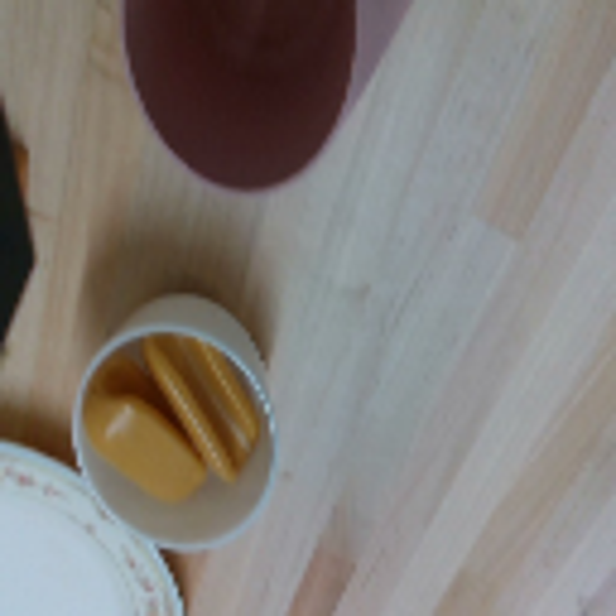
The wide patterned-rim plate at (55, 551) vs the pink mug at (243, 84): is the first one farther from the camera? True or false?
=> true
